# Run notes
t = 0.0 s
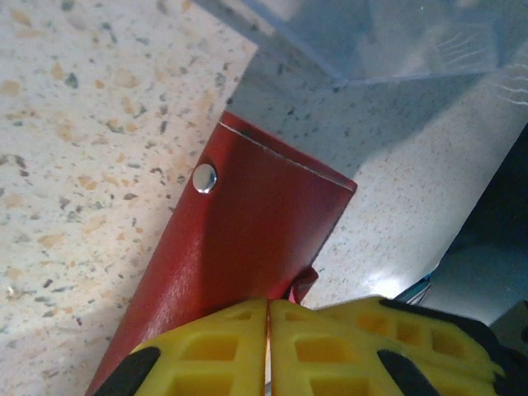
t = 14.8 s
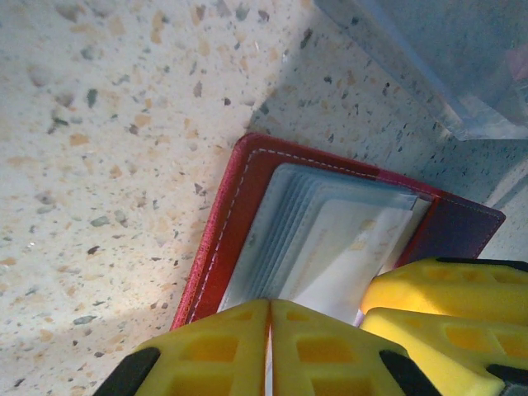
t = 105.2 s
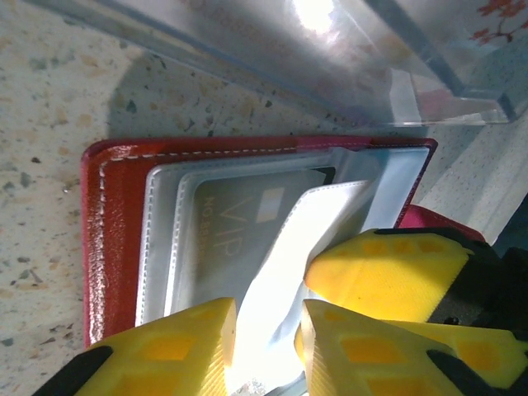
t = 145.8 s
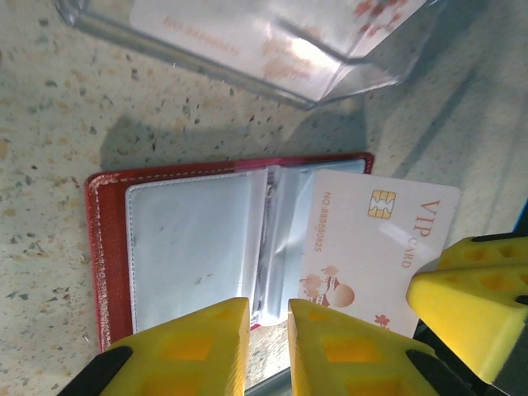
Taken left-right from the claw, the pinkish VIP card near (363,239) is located 3.9 centimetres to the right.
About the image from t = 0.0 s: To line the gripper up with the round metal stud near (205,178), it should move 1.5 centimetres to the left and 4.3 centimetres up.
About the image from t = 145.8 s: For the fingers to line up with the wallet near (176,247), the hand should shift 3.7 centimetres to the left.
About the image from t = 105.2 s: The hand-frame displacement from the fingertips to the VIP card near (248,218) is 0.6 centimetres to the left, 2.5 centimetres up and 1.2 centimetres forward.
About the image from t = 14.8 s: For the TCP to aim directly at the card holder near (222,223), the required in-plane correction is 1.1 centimetres to the left and 3.3 centimetres up.
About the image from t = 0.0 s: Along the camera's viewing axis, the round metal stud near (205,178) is 7.4 centimetres out.
